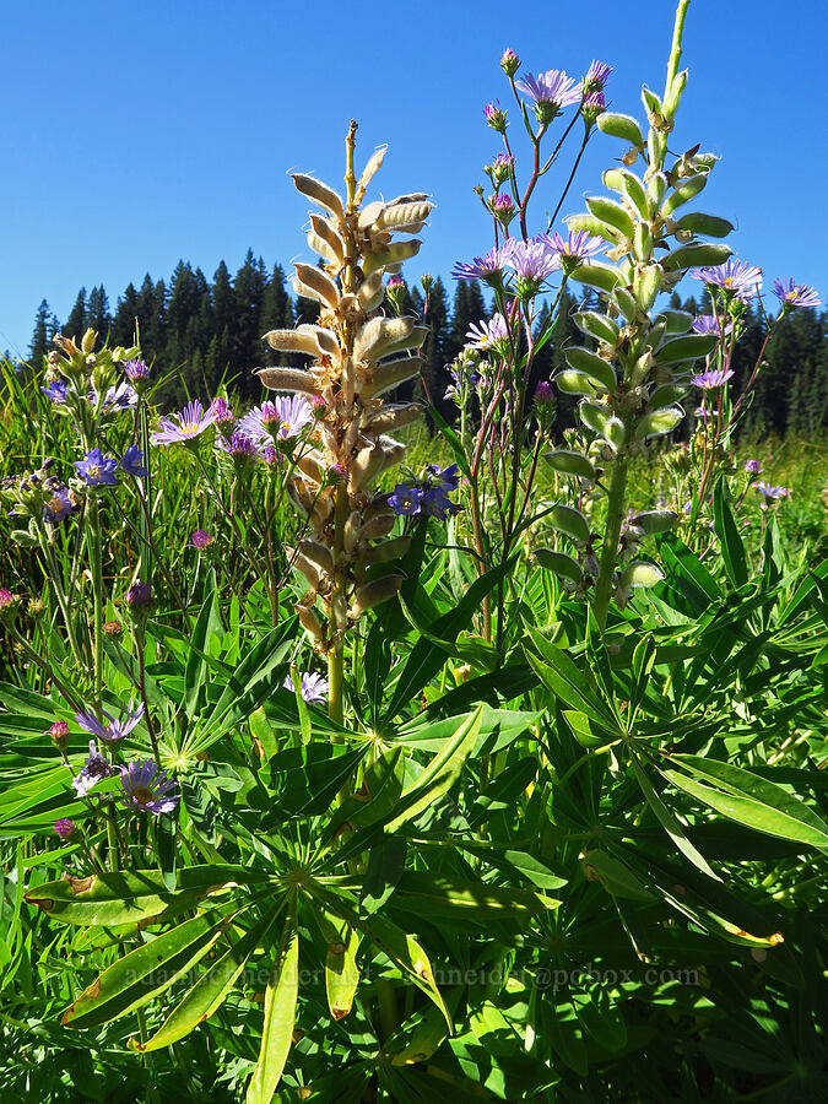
Q: From end to end, how long is the dried seed pod cluster? Give it in centimetres. No need to be exact. Just the number.
A: 21
Q: What's the minimum gripper opening that fits around the green seed pod located at (x=696, y=256)? Give it in centimetres. No need to be exact. Just the number.
A: 1
Q: Can you tell how far the dried seed pod cluster is from the camera? Give it in centimetres. No need to be exact. Just the number.
A: 45
